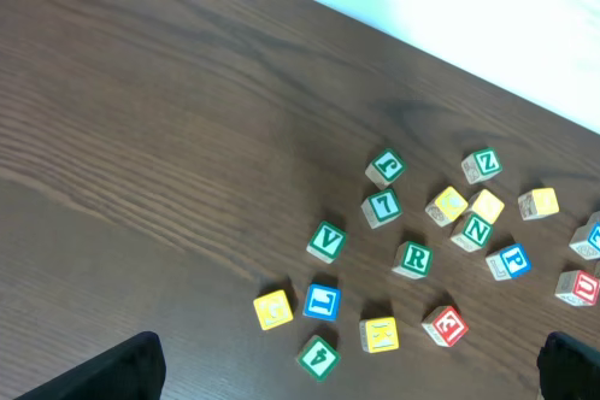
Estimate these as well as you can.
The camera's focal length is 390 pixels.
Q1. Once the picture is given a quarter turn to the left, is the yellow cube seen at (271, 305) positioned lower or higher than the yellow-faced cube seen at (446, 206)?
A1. Lower.

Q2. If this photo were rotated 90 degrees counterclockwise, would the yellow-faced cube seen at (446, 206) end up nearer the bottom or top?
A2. Top.

